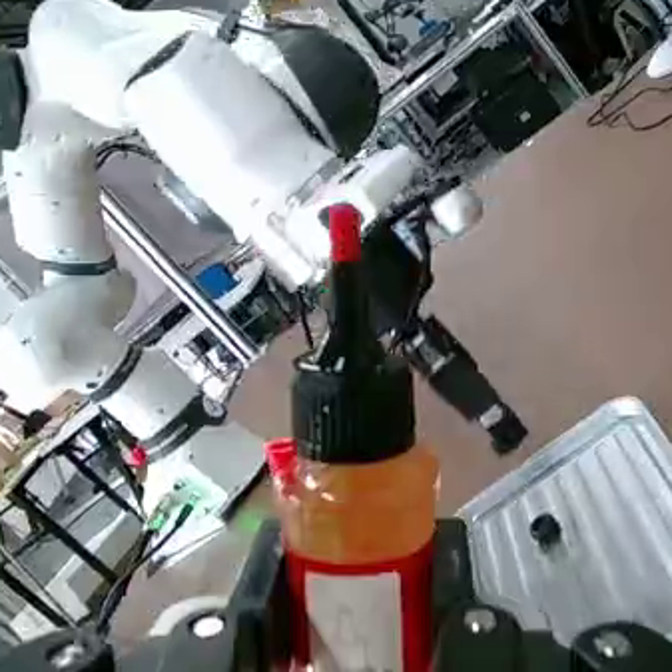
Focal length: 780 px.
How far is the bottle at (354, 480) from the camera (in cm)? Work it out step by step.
True span ≈ 2.8 cm
Opposite edges: (274, 480), (437, 480)
Span in the image = 437 - 274 = 163 px
Distance = focal length * true span / span in the image = 780 * 2.8 / 163 = 13.4 cm
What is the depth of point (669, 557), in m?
0.482
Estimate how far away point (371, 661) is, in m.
0.127
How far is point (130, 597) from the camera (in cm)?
107.4
